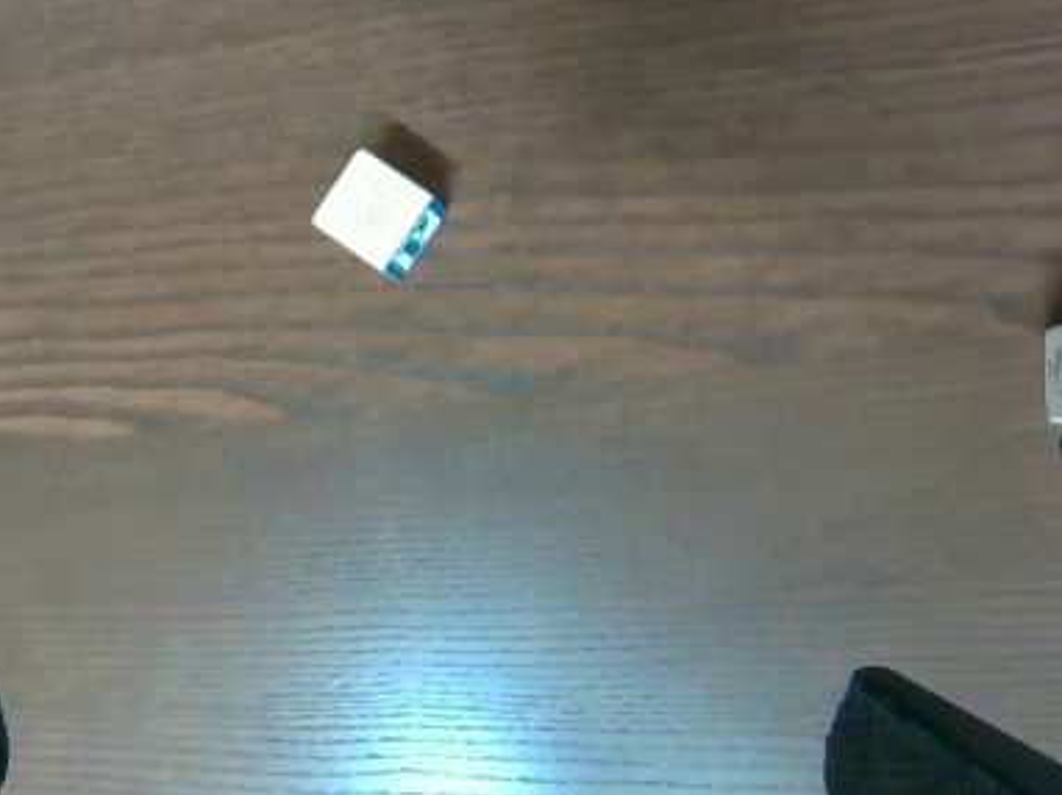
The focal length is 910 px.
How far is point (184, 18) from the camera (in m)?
0.344
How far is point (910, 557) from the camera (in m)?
0.292
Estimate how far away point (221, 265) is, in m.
0.341
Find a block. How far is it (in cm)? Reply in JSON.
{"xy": [379, 215], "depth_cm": 29.6}
